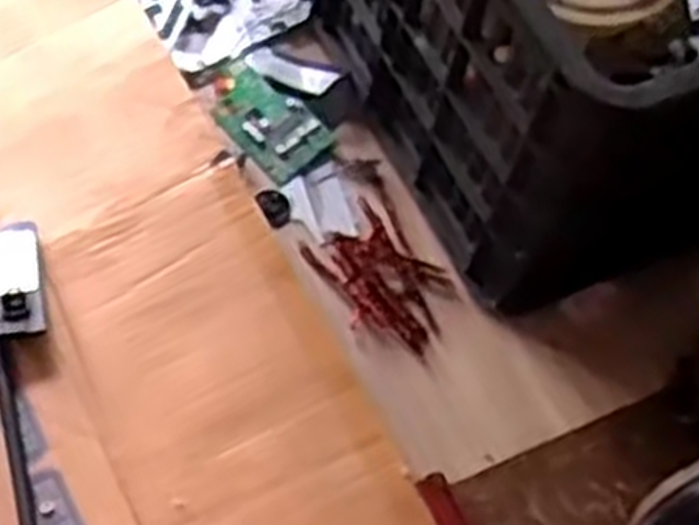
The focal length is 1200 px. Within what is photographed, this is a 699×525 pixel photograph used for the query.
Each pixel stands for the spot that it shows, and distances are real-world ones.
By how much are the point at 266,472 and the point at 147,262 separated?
17.1cm

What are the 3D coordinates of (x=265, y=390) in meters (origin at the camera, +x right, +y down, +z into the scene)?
(-0.056, 0.084, 0.794)

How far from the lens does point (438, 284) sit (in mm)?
883

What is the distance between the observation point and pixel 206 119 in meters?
0.881

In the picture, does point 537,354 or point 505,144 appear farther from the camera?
point 537,354

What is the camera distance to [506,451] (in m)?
0.847

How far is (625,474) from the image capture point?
2.744 feet

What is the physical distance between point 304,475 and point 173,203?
0.705ft

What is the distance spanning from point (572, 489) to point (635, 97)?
0.303 metres

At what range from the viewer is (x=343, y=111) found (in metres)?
0.941

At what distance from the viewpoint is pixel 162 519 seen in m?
0.775

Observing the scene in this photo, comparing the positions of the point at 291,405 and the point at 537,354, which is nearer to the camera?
the point at 291,405

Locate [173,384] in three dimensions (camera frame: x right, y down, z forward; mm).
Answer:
(-118, 82, 800)

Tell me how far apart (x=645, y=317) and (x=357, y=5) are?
1.005ft

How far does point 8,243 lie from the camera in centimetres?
83.4

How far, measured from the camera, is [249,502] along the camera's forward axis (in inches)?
30.54

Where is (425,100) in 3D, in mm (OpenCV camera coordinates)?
(52, -112, 838)

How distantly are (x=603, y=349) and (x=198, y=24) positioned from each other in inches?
15.86

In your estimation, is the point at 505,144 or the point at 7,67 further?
the point at 7,67

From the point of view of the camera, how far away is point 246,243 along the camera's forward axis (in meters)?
0.836

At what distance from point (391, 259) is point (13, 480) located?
1.024ft
